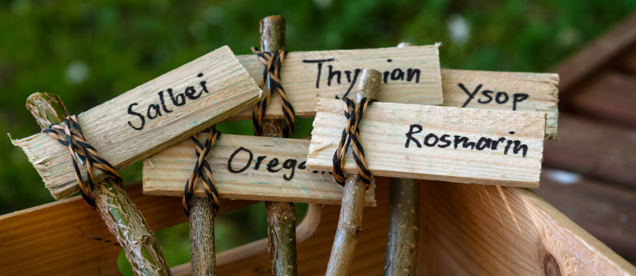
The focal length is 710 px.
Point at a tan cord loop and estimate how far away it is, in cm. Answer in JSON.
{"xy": [82, 156], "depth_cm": 37.5}
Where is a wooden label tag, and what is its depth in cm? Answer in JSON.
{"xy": [150, 117], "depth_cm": 39.0}
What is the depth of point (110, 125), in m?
0.389
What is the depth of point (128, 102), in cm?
39.6
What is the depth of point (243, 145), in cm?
39.7
